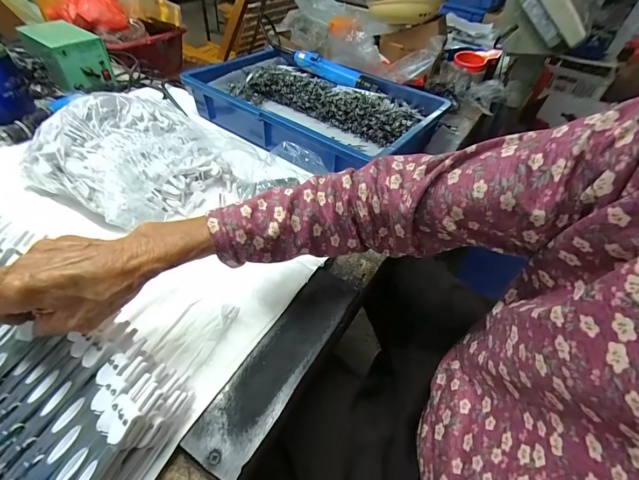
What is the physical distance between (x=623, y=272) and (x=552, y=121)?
2.62 meters

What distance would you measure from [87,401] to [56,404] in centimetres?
2.5

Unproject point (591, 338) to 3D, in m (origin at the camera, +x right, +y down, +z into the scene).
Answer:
(0.153, 0.056, 0.182)

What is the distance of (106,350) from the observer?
0.26 m

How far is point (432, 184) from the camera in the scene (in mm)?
257

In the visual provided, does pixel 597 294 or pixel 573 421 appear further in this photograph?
pixel 573 421

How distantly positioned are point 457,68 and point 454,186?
0.73 m

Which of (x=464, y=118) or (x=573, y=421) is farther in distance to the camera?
(x=464, y=118)

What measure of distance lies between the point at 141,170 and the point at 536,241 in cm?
47.8

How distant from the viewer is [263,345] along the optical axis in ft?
1.03

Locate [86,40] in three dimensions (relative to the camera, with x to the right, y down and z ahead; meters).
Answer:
(-0.477, -0.408, 0.660)

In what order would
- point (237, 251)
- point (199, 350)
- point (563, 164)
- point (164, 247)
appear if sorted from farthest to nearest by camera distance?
point (199, 350) > point (237, 251) > point (164, 247) > point (563, 164)

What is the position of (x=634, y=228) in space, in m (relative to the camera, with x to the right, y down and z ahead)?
(0.173, -0.006, 0.177)

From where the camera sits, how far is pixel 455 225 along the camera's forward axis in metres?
0.26

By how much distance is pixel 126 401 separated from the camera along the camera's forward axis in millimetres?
231

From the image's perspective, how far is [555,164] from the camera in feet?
0.68

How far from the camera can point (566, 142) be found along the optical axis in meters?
0.21

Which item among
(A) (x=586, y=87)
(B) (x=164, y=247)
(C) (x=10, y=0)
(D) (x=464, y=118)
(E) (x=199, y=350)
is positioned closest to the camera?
(B) (x=164, y=247)

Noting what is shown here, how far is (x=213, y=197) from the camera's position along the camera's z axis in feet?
1.61

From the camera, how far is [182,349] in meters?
0.31

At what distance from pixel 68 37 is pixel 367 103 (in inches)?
24.56

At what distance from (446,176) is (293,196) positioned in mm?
126

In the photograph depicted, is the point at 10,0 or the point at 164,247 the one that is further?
the point at 10,0
